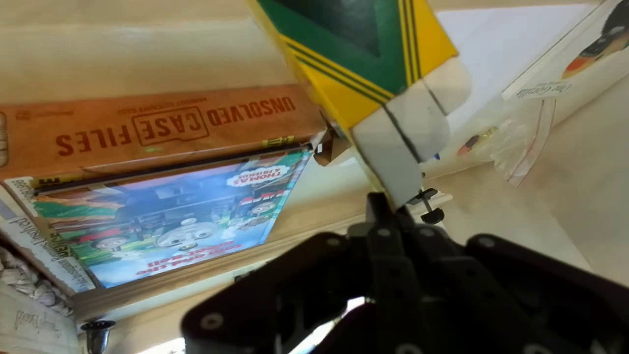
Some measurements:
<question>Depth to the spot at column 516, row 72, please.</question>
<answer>Maybe 48.5 cm.</answer>
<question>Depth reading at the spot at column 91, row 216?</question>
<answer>Around 27.8 cm.</answer>
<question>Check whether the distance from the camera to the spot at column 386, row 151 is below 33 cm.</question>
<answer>Yes.</answer>
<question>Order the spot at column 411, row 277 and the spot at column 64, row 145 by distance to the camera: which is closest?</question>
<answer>The spot at column 411, row 277 is closest.</answer>
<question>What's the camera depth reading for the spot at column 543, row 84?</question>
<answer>It's about 55.2 cm away.</answer>
